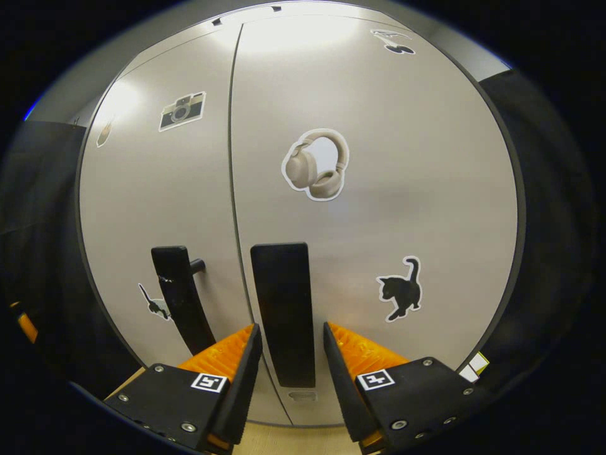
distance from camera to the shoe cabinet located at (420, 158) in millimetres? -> around 120 millimetres
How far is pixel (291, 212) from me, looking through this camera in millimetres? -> around 131 millimetres
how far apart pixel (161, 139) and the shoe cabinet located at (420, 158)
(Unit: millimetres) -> around 212 millimetres
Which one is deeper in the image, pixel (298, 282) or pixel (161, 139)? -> pixel (161, 139)
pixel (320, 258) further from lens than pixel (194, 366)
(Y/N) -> Y
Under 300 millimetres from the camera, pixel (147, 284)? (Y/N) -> Y
